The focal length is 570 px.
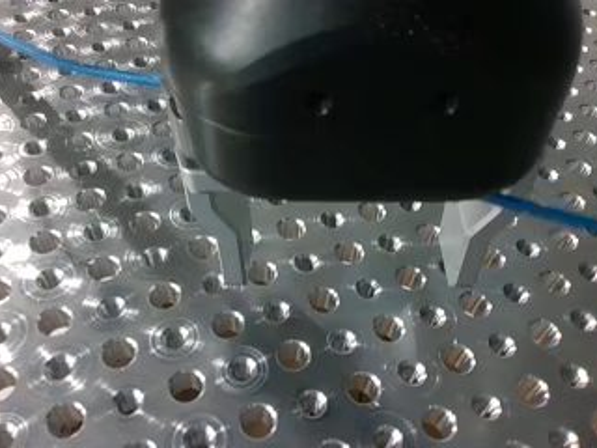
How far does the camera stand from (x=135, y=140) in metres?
0.201

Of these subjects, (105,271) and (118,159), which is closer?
(105,271)

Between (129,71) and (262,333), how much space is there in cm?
12.9

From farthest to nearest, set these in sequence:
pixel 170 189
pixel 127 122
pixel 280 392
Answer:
pixel 127 122
pixel 170 189
pixel 280 392

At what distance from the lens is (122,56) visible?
0.233m

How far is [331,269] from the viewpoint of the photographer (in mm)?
170

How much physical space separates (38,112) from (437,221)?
0.477ft

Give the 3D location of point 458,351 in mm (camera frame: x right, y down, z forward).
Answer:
(44, 36, 156)

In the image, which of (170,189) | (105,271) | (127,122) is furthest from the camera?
(127,122)

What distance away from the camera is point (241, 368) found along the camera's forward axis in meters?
0.146

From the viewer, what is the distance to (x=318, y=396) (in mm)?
143

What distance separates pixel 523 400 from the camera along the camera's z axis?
147 millimetres

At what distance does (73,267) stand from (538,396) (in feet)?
0.435

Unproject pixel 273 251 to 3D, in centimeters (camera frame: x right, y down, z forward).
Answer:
(-0.8, 0.8, 17.3)

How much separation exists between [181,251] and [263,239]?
25mm

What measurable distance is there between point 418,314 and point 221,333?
57 millimetres

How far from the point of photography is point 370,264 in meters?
0.173

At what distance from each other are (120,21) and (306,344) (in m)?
0.174

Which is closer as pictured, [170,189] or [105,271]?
[105,271]

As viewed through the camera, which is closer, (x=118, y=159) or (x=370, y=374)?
(x=370, y=374)

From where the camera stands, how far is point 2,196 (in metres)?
0.179

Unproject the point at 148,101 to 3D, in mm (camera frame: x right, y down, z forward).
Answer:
(-56, -46, 215)

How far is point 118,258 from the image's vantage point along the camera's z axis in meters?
0.167
